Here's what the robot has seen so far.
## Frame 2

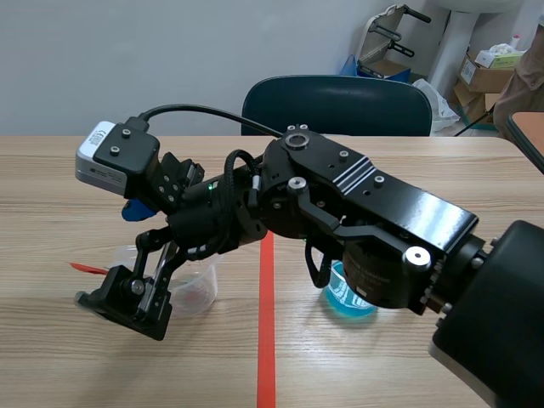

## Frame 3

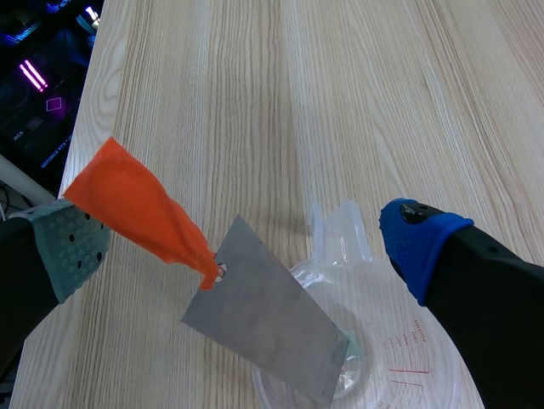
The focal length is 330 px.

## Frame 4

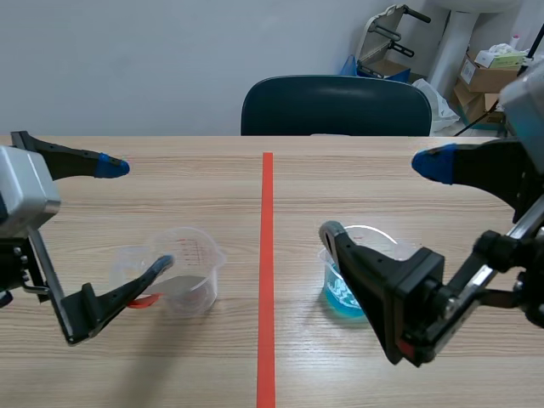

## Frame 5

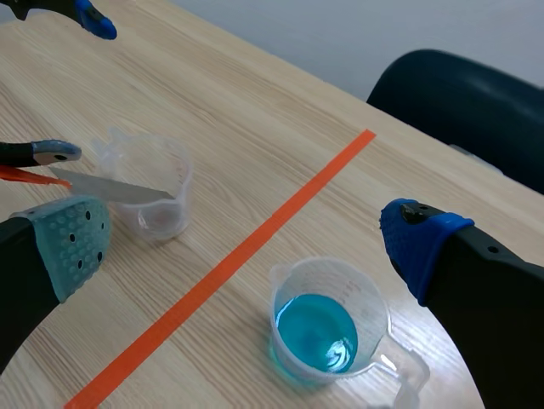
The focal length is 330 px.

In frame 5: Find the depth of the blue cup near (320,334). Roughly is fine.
Estimated at 299 mm.
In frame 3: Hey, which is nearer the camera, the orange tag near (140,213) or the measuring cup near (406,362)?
The orange tag sits closer.
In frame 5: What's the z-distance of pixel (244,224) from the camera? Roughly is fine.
The camera is 401 mm from pixel (244,224).
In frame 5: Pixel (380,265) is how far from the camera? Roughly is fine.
About 386 mm.
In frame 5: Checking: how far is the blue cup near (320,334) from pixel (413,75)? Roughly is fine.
Just about 497 mm.
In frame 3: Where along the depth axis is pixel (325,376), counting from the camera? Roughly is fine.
Roughly 204 mm from the viewpoint.
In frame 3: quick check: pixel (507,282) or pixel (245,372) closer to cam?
Pixel (507,282) sits closer.
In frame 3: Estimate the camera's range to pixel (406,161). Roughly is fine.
Its depth is about 297 mm.
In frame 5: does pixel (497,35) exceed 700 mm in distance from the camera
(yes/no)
yes
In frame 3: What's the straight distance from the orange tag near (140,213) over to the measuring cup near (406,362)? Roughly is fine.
About 218 mm.
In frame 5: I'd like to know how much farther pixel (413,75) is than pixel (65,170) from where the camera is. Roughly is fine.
That's about 195 mm.
